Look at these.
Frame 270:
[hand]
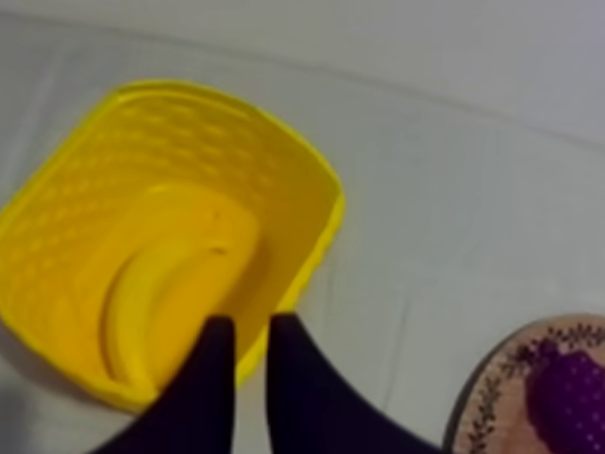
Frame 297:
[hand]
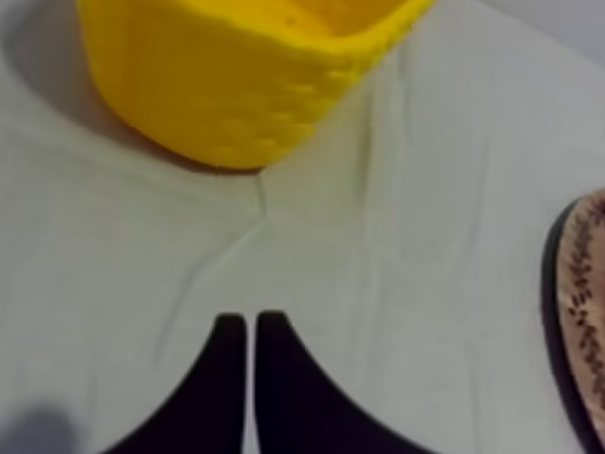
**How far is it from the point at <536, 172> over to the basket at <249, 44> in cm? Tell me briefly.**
Around 30.2 centimetres, point to point.

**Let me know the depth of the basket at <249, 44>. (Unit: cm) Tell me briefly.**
Estimated at 26.5 centimetres.

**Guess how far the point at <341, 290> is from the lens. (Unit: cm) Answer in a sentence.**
That's 33.7 centimetres.

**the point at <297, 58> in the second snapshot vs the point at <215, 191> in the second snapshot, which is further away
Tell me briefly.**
The point at <215, 191> in the second snapshot.

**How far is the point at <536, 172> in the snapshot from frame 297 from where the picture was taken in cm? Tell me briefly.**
Estimated at 47.0 centimetres.

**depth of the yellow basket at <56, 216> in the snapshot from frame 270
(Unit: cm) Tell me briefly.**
Maybe 41.5 centimetres.

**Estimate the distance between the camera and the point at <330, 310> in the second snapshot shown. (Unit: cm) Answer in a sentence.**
Its depth is about 32.6 centimetres.

